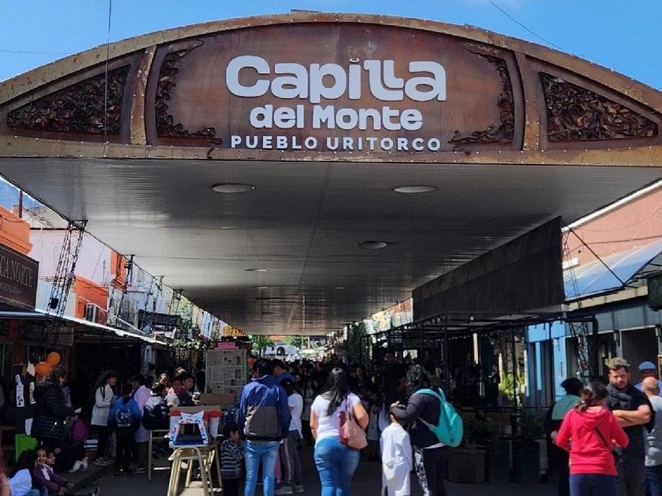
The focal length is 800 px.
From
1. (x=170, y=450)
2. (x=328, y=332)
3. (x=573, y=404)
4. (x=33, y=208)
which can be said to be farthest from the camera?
(x=328, y=332)

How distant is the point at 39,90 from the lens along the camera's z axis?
29.1 ft

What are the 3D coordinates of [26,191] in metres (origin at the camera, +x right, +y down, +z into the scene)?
(-4.20, -0.78, 11.01)

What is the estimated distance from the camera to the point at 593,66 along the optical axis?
901 centimetres

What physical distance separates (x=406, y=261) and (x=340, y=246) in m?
2.66

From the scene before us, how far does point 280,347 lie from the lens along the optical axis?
64714 millimetres

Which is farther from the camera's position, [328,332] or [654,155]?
[328,332]

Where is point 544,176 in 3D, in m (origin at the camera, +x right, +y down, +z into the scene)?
(2.59, -0.87, 9.75)

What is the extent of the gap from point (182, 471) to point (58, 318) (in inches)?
129

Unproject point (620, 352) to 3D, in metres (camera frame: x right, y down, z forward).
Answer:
(7.44, 2.70, 20.68)

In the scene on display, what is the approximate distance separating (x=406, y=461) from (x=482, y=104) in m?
4.03

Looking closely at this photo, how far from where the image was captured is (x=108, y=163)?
918 cm

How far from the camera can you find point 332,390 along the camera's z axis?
793 centimetres

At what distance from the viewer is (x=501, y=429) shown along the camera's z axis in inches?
469

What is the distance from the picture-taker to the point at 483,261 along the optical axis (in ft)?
54.9

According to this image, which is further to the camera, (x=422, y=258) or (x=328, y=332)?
(x=328, y=332)

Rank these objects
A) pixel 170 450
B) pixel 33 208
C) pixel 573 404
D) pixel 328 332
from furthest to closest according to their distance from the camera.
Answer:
1. pixel 328 332
2. pixel 33 208
3. pixel 170 450
4. pixel 573 404

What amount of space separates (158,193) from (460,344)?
13339 millimetres

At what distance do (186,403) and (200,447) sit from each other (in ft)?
8.75

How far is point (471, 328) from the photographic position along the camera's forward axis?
16.9 m

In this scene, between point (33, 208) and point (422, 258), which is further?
point (33, 208)

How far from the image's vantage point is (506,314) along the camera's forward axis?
13.0 m

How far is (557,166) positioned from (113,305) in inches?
1072
